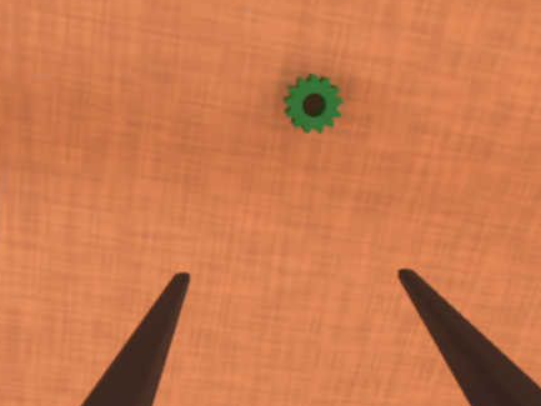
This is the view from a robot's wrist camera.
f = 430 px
- does the gear near 324,109 exceed 50 centimetres in distance from the camera
Write 1 for yes and 0 for no.
- 0
- does the point at 516,165 exceed 10 centimetres in distance from the camera
Write 1 for yes and 0 for no.
- 1
- does the point at 134,194 exceed 40 centimetres in distance from the camera
Write 1 for yes and 0 for no.
- 0
- does the point at 120,274 exceed 40 centimetres in distance from the camera
Write 1 for yes and 0 for no.
- 0
- does the point at 253,379 exceed 19 centimetres in distance from the camera
Write 1 for yes and 0 for no.
- 1
